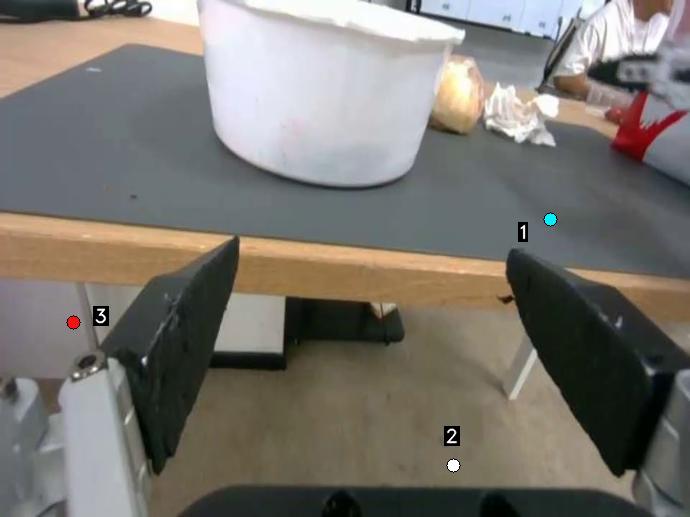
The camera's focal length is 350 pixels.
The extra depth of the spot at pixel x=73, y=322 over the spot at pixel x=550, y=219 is 64.4 cm.
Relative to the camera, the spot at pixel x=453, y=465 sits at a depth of 100.7 cm.
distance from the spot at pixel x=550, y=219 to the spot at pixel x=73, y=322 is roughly 112.7 cm
